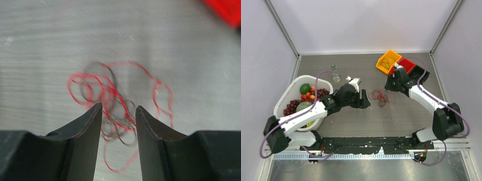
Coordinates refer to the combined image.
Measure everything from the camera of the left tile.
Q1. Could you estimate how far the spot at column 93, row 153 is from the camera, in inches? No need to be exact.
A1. 4

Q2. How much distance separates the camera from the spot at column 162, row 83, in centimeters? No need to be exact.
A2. 22

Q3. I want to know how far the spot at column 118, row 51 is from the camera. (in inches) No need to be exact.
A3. 9

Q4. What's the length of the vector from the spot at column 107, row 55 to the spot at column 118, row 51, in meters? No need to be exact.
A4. 0.02

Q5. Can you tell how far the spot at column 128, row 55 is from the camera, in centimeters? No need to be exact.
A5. 23

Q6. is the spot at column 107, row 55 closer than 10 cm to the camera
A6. Nope

